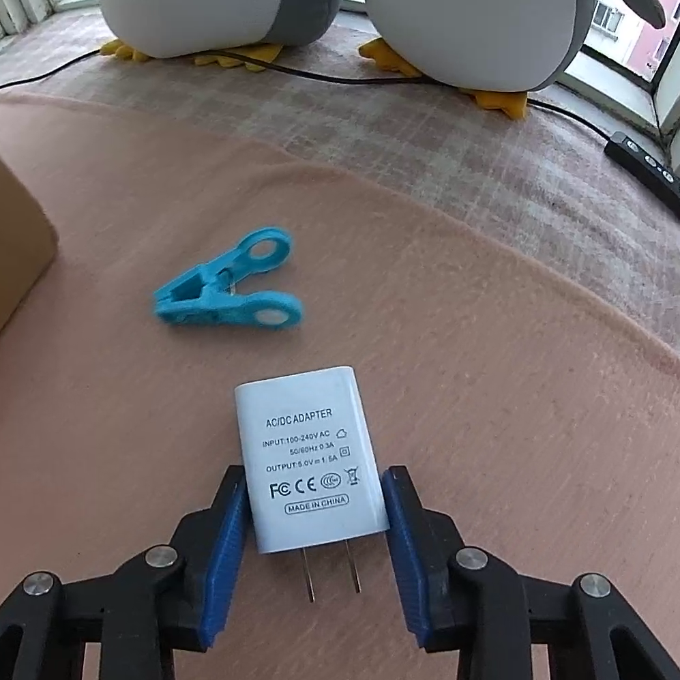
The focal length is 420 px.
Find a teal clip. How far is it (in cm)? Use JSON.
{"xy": [201, 297], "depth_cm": 13.6}
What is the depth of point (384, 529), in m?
0.099
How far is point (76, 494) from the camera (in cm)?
12.7
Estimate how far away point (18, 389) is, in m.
0.141
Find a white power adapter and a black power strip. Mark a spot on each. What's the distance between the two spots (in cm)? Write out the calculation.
White power adapter: at (311, 469), depth ≈ 10.3 cm
Black power strip: at (621, 149), depth ≈ 17.2 cm
Offset in the image plane ≈ 23.5 cm
Depth offset = 17.2 − 10.3 = 6.9 cm
Distance = √(offset in the image plane² + depth offset²) = √(23.5² + 6.9²) = 24.5 cm
